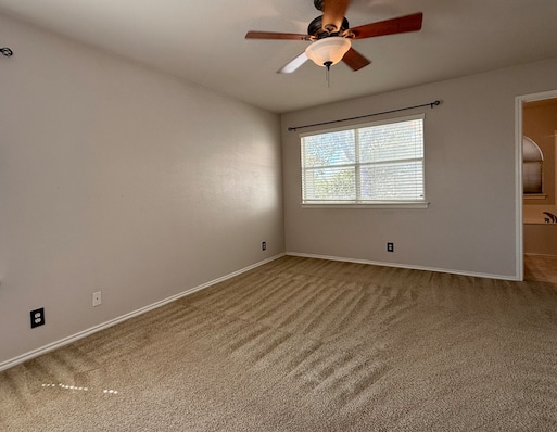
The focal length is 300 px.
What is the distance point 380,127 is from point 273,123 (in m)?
1.63

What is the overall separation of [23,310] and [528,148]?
7627mm

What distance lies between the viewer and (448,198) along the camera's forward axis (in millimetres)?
4012

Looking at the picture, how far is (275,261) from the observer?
4.82 meters

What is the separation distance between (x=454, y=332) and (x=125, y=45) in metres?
3.56

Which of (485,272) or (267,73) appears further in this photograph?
(485,272)

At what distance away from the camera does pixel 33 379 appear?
72.4 inches

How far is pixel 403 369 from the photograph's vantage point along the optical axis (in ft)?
6.68

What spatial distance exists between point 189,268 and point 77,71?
2.19 metres

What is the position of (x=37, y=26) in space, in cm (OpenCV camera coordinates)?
(-179, -141, 201)

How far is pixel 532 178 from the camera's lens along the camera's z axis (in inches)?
236

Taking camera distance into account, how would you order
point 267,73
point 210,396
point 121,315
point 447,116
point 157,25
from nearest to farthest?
1. point 210,396
2. point 157,25
3. point 121,315
4. point 267,73
5. point 447,116

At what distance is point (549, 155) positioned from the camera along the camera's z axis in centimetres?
582

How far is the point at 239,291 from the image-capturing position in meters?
3.46

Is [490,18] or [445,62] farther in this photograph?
[445,62]

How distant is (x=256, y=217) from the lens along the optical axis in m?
4.51

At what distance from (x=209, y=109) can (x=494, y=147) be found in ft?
11.1

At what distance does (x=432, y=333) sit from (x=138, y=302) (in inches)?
100

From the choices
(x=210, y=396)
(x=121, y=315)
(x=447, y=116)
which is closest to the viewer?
(x=210, y=396)

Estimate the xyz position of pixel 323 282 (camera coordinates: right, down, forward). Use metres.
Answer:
(0.51, 0.79, 3.75)

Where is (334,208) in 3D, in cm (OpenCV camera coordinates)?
(84, -12, 474)

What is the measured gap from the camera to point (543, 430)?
1570mm

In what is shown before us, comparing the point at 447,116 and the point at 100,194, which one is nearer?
the point at 100,194
